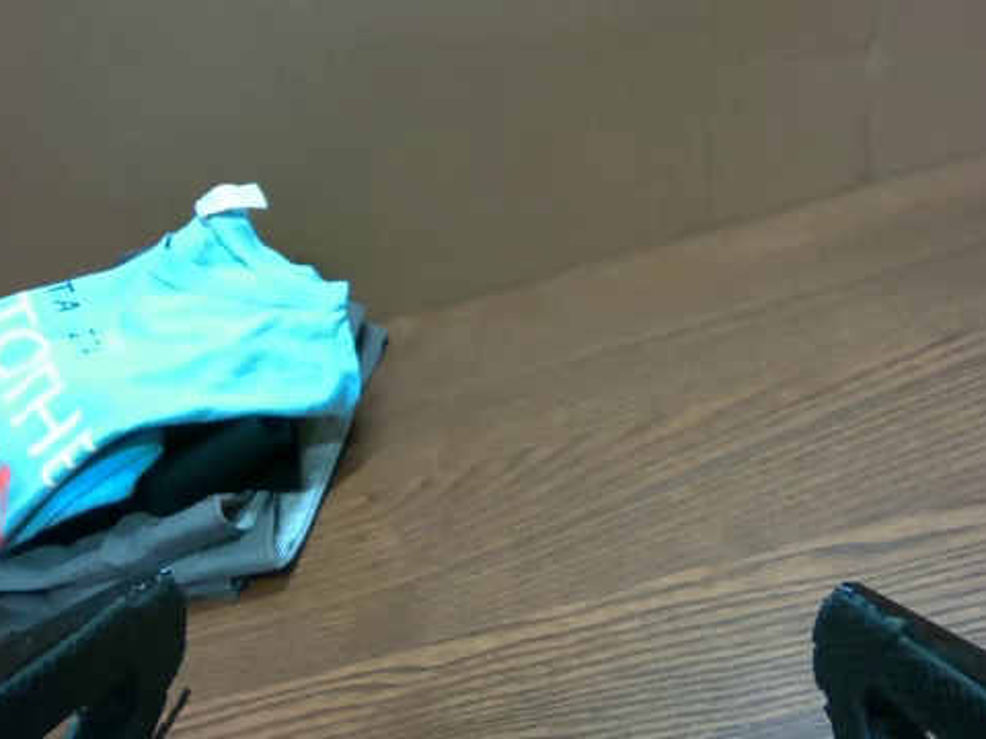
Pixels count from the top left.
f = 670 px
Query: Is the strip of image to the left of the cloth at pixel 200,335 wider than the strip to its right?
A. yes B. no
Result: B.
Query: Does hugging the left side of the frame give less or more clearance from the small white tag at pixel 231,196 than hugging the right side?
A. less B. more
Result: A.
